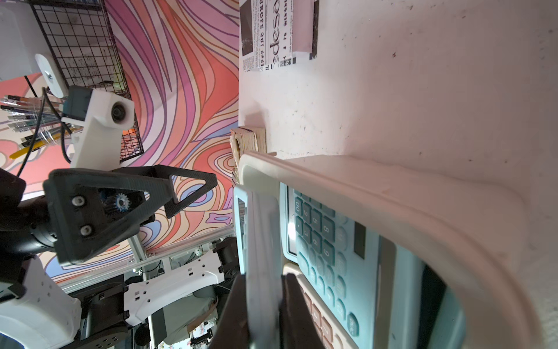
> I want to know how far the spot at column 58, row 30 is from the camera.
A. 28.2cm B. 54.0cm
A
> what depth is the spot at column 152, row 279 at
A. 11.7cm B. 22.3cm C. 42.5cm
C
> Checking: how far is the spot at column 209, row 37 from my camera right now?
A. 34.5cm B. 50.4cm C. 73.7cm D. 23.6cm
B
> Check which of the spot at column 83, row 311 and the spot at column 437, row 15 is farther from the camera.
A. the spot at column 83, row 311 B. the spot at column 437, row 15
A
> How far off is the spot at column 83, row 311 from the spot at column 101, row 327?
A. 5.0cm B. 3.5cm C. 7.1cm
A
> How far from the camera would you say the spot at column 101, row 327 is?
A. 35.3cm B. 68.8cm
A
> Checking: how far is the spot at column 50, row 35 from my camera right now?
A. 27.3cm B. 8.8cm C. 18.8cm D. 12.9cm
A
